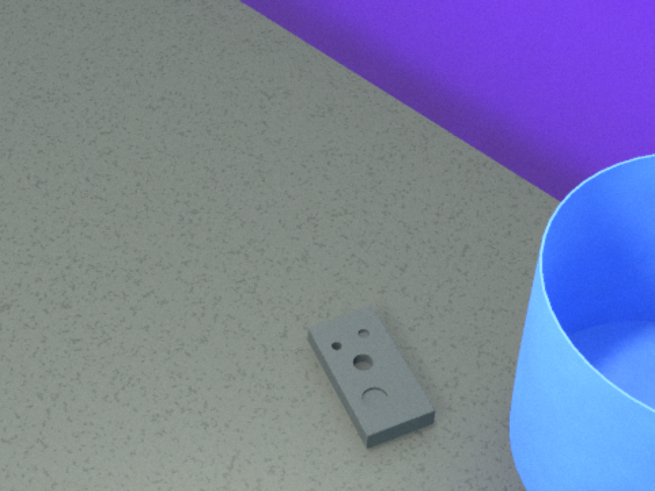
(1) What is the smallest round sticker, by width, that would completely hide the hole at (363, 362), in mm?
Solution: 17
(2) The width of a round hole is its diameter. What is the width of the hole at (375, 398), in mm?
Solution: 22
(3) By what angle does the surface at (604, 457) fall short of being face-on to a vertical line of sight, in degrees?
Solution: 89
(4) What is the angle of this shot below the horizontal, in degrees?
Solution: 48
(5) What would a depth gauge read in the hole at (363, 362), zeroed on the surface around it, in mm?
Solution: 11
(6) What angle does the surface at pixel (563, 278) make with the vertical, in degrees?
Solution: 1
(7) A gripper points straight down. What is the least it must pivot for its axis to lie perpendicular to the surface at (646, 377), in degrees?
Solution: 0
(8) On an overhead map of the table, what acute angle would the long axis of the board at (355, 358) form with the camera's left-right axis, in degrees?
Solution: 66
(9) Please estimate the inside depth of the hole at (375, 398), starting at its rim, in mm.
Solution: 4
